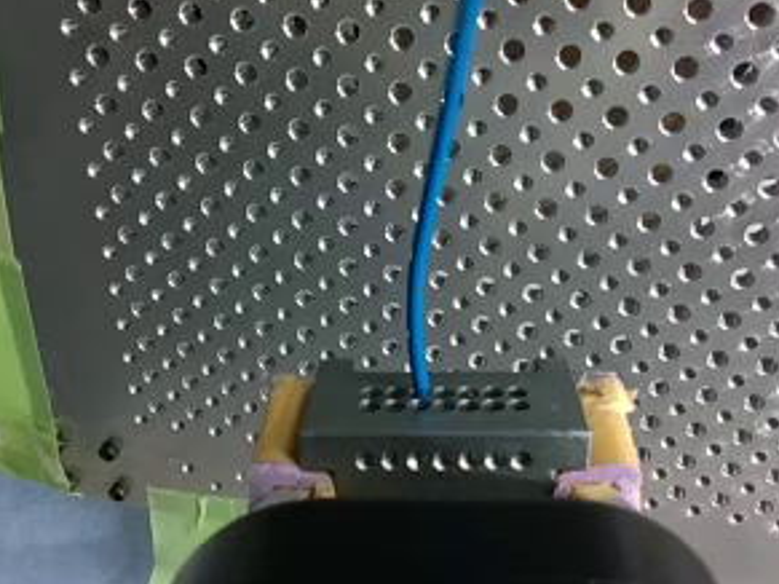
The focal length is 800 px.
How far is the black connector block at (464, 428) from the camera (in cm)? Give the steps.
Actual size ≈ 4.0 cm
Edge pixels: (297, 433), (586, 426)
Apparent size = √((586 - 297)² + (433 - 426)²) = 289 px
Distance from the camera = focal length · actual size / apparent size = 800 · 4.0 / 289 = 11.1 cm
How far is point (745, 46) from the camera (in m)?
0.275
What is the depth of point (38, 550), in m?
0.511
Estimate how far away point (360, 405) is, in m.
0.119
